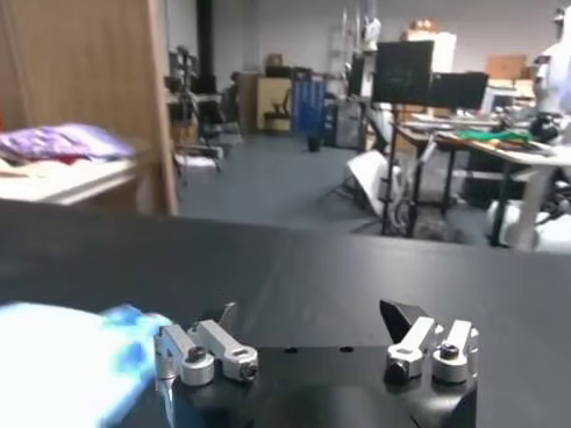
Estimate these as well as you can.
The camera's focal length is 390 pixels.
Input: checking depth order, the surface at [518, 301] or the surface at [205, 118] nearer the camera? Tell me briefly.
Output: The surface at [518, 301], by the look of it.
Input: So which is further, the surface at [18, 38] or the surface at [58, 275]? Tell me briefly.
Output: The surface at [18, 38] is further.
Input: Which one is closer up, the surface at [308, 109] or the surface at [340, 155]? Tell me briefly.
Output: The surface at [340, 155] is nearer the lens.
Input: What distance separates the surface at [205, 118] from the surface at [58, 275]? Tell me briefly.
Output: Somewhere around 19 feet.
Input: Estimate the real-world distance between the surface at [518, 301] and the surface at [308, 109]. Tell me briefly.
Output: 23 feet or so.
